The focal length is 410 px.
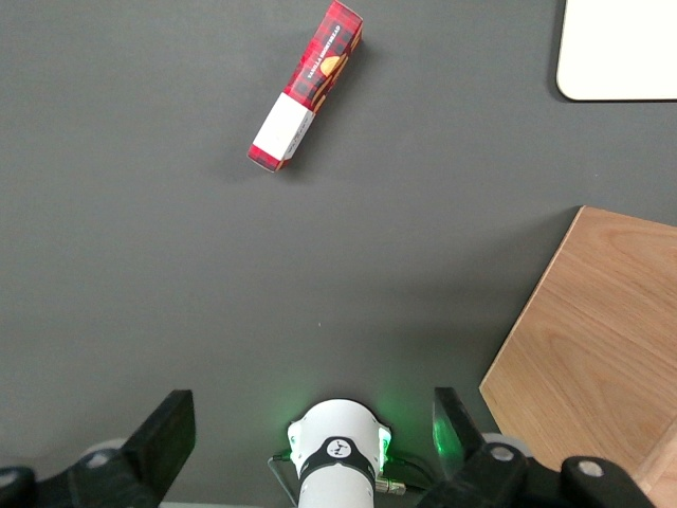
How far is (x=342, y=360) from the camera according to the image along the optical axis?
0.710 metres

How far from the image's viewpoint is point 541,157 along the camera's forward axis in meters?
0.607

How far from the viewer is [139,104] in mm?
597

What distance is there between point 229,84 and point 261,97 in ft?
0.164

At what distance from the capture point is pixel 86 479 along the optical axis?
9.6 cm

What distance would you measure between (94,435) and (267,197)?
569 millimetres

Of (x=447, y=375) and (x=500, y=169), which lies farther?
(x=447, y=375)

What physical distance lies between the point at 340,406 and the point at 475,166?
0.461 meters

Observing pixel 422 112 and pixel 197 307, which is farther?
pixel 197 307

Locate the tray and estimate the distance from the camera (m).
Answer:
(619,54), 0.561 m

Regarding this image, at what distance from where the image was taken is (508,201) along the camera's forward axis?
627 mm

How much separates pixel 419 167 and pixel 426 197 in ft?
0.152

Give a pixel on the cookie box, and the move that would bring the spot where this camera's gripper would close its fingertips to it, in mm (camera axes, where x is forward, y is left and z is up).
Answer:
(308,86), offset (330, 28, 262)

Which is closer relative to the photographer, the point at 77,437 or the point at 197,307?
the point at 197,307

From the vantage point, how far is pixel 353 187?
62.6cm

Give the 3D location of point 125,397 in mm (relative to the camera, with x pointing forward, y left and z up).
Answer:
(742, 393, -251)

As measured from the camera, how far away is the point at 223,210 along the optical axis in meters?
0.639

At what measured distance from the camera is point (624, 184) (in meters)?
0.616

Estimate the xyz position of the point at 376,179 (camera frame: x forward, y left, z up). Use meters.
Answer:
(0.621, -0.052, 0.121)
